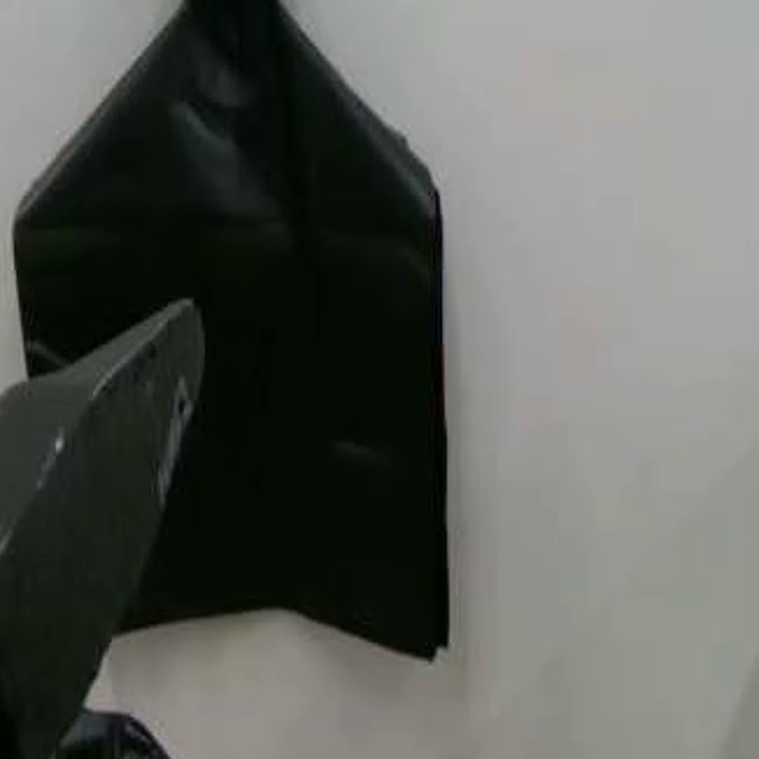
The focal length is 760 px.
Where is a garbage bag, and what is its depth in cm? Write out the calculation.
Pixel: (238, 185)
Edges: (17, 264), (441, 255)
Apparent span = √((441 − 17)² + (264 − 255)²) = 424 px
Physical span ≈ 29.1 cm
Distance = focal length × physical span ÷ apparent span = 760 × 29.1 ÷ 424 = 52.2 cm
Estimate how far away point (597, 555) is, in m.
0.601
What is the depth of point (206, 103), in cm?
52.3
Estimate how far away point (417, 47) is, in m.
0.543
